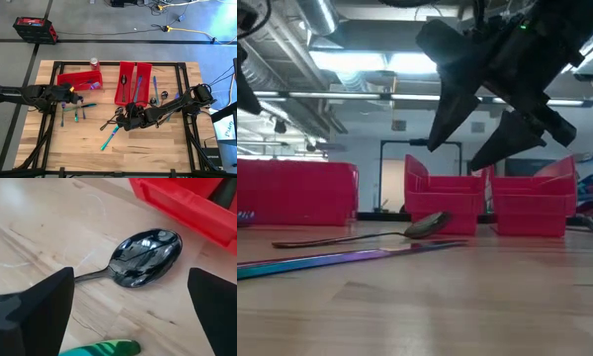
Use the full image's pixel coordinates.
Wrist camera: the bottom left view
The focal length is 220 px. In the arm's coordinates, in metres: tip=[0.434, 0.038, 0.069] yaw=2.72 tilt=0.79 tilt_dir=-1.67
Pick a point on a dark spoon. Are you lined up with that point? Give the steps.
Dark spoon: pixel (141, 258)
Going straight down, the gripper lands at: (156, 298)
Error right in the picture ≈ -0.008 m
Error up in the picture ≈ 0.030 m
Picture right, in the arm's axes = (cos(yaw), sin(yaw)) = (cos(2.72), sin(2.72)) = (-0.912, 0.409)
Picture up, in the arm's axes = (-sin(yaw), cos(yaw)) = (-0.409, -0.912)
Move = error right × picture right + error up × picture up = -0.008 × (-0.912, 0.409) + 0.030 × (-0.409, -0.912) = (-0.005, -0.031) m
New position = tip + move = (0.434, 0.038) + (-0.005, -0.031) = (0.429, 0.007) m
Length of the move = √((-0.005)² + (-0.031)²) = 0.031 m
Lined up (within 0.02 m)? 0.031 ≥ 0.02, so no
